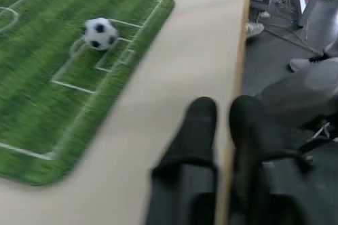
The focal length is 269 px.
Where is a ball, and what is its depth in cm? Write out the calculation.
Position in the image: (100, 34)
Edge pixels: (84, 34), (118, 34)
Apparent size = 118 − 84 = 34 px
Real size ≈ 2.4 cm
Depth = focal length × real size ÷ apparent size = 269 × 2.4 ÷ 34 = 19.0 cm
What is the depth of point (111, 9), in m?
0.24
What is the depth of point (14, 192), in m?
0.12
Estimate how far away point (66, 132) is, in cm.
14.7
